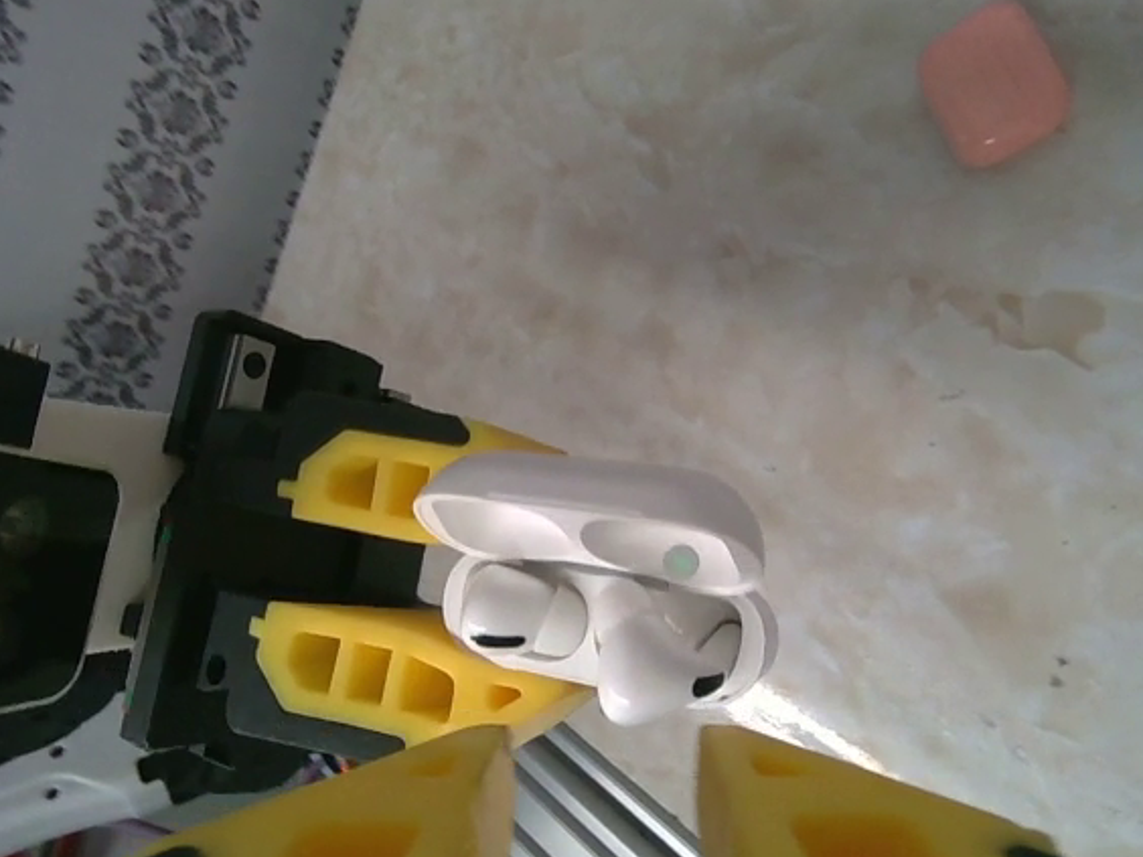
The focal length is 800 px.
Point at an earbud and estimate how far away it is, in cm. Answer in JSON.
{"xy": [521, 610], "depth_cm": 13.6}
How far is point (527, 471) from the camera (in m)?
0.13
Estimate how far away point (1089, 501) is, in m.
0.30
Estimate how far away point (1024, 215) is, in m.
0.32
